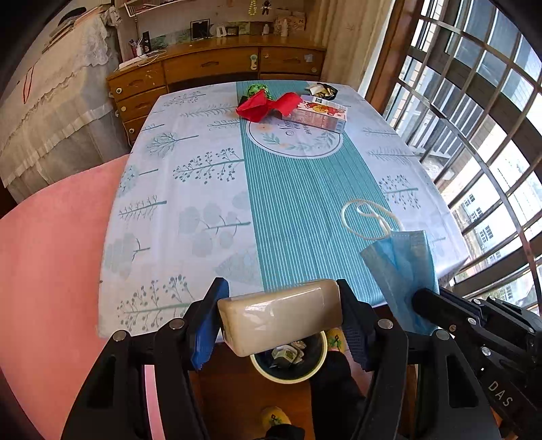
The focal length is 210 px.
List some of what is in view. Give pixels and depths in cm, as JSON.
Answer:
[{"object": "trash bin", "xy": [290, 360], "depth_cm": 67.5}, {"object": "beige wrapped block", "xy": [279, 316], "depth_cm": 9.0}]

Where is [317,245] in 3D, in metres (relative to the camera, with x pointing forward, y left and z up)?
(0.288, -0.052, -0.018)

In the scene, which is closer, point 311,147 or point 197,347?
point 197,347

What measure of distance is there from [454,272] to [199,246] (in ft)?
1.616

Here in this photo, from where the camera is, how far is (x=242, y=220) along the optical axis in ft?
0.976

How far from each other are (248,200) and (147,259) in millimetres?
178

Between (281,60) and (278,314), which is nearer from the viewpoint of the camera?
(278,314)

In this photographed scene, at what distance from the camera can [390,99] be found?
795 mm

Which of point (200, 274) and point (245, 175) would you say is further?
point (245, 175)

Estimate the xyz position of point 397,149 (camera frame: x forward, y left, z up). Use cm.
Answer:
(43.4, -29.5, 21.1)

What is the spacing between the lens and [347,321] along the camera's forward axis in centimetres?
9.4

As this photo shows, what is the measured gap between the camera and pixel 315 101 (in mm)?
426

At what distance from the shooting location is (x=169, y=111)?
0.443 meters

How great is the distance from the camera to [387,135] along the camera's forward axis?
457 mm

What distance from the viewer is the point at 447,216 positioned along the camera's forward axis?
1.141 feet

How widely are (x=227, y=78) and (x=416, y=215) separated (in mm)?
1109

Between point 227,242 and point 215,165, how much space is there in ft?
0.519

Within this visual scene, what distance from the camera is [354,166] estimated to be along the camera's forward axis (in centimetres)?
37.8
